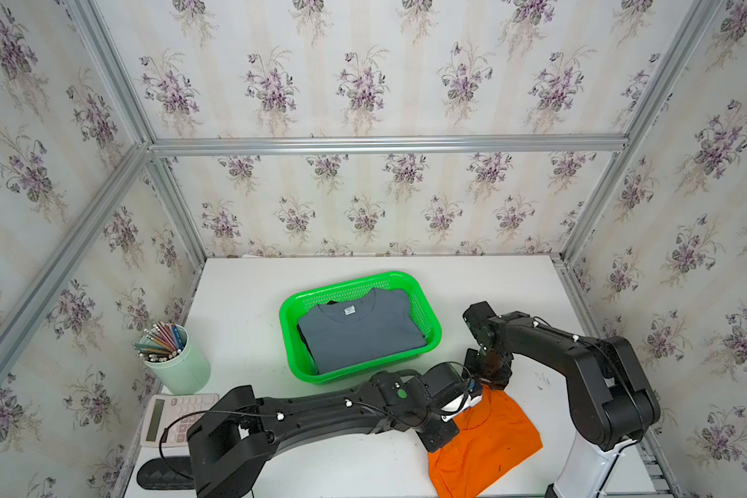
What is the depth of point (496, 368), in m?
0.821
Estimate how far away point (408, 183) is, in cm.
109.1
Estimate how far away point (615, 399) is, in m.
0.505
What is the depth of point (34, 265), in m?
0.666
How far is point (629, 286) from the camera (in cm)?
101.6
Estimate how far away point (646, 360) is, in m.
0.953
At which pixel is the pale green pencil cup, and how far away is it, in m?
(168, 349), 0.892 m
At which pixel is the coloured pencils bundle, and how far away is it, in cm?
(164, 341), 88.3 cm
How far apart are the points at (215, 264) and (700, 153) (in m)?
1.283
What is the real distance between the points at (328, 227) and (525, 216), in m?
0.604
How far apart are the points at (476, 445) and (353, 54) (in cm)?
89.4
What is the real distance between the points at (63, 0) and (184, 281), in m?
0.688
